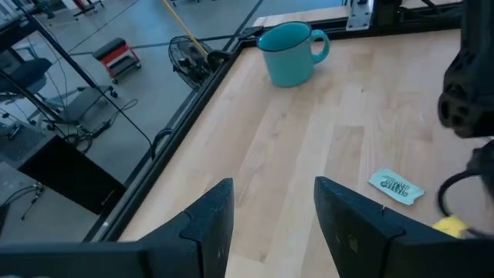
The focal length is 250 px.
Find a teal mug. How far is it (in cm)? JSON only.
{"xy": [280, 57], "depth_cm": 49.2}
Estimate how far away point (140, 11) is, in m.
5.13
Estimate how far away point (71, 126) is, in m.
2.72
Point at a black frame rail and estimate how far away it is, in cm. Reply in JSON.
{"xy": [438, 18], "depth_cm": 51.4}
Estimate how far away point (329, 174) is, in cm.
37.9
